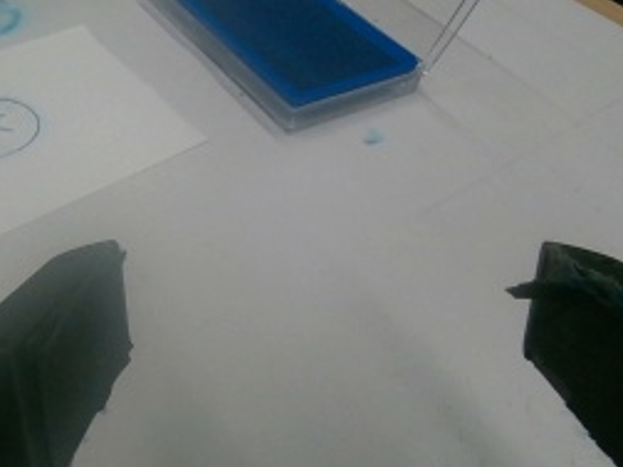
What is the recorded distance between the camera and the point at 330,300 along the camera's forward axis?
0.190m

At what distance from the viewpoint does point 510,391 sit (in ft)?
0.590

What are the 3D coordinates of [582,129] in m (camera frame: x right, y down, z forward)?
(0.146, -0.056, 0.301)

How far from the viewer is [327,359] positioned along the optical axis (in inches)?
6.86

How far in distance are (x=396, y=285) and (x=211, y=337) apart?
0.072 m

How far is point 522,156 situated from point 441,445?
0.164m

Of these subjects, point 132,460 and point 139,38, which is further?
point 139,38

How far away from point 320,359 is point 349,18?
0.203m

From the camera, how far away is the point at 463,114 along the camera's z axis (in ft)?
0.944

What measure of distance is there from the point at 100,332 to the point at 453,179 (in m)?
0.198

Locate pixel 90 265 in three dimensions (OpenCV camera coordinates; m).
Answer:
(-0.035, 0.005, 0.083)

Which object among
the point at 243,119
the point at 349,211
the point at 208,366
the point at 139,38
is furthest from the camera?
the point at 139,38

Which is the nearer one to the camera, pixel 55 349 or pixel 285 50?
pixel 55 349

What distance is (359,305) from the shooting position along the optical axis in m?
0.192

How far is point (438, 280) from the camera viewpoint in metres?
0.207

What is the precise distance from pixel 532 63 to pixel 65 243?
11.57 inches

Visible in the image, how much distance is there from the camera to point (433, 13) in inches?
14.25

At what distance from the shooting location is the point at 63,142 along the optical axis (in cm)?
21.6

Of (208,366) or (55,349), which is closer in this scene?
(55,349)

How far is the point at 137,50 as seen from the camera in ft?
0.880

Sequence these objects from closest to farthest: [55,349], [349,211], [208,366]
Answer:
[55,349] < [208,366] < [349,211]

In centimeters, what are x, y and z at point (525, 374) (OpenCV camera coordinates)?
(7.3, 4.8, 18.6)

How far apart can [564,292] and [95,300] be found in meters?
0.074
